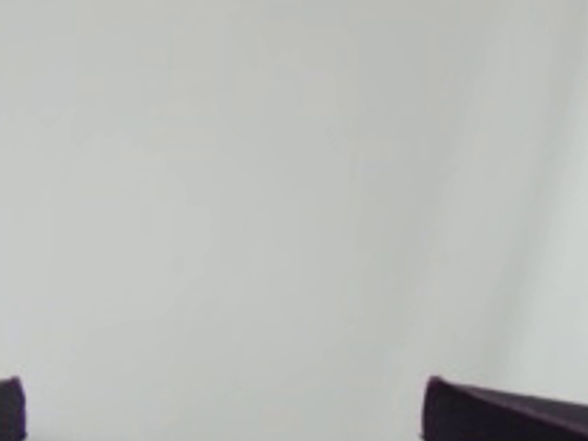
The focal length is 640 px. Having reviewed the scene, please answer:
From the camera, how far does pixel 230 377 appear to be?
0.714 metres

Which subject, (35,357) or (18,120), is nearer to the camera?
(18,120)

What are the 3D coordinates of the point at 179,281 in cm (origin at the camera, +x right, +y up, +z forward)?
(-12.2, -6.5, 68.1)

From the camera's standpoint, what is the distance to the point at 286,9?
64.3 centimetres

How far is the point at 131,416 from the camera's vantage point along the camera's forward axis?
0.705 meters

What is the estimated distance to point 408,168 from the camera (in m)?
0.699

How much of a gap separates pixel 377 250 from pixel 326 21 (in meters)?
0.255

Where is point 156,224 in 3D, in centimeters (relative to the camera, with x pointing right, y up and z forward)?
(-14.3, -0.4, 66.5)

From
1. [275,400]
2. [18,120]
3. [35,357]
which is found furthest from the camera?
[275,400]

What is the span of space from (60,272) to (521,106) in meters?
0.551

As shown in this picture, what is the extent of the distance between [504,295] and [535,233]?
0.084 meters

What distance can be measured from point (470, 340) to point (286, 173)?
306mm

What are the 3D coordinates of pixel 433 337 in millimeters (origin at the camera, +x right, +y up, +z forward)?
(168, -139, 747)

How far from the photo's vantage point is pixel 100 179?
2.119 ft

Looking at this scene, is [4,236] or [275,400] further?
[275,400]

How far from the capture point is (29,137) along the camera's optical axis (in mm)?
624

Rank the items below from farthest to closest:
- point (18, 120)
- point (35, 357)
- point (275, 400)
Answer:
1. point (275, 400)
2. point (35, 357)
3. point (18, 120)

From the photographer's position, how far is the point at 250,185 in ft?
2.209

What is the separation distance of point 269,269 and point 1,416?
2.007ft

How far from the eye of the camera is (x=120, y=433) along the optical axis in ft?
2.318

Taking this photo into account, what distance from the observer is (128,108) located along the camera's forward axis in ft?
2.087

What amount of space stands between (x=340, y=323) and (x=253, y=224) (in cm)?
15.3

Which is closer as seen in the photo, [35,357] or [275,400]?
[35,357]
